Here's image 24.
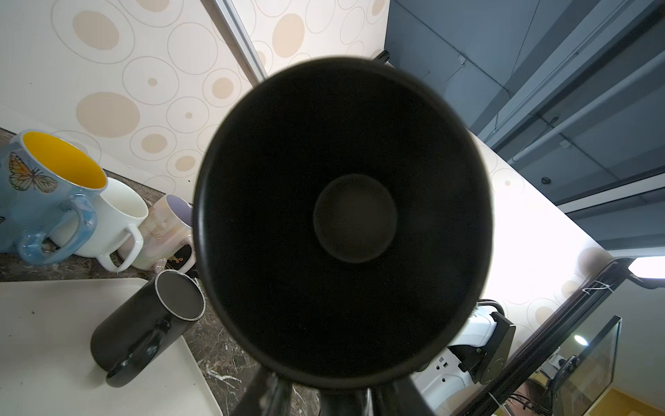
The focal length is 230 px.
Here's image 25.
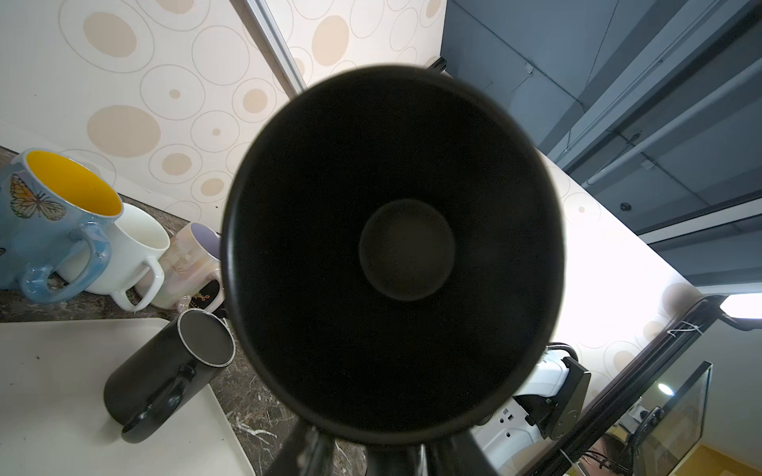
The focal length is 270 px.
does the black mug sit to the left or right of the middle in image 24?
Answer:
left
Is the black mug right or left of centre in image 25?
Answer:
left
